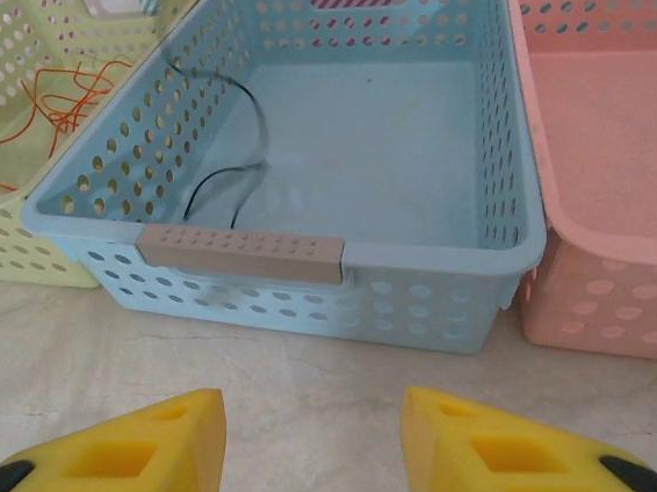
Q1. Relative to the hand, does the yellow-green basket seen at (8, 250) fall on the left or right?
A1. Left.

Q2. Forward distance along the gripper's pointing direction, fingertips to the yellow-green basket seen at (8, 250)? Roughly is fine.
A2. Approximately 15 cm.

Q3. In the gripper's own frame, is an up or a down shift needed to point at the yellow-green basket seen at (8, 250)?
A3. Down.

